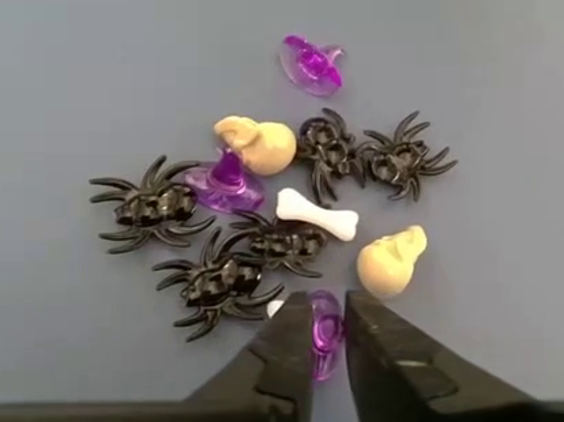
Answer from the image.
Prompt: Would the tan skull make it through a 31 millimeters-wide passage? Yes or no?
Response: yes

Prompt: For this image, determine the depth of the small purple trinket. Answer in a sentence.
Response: The range from the camera to the small purple trinket is 120 millimeters.

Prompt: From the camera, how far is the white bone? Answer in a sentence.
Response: The z-distance from the camera to the white bone is 128 millimeters.

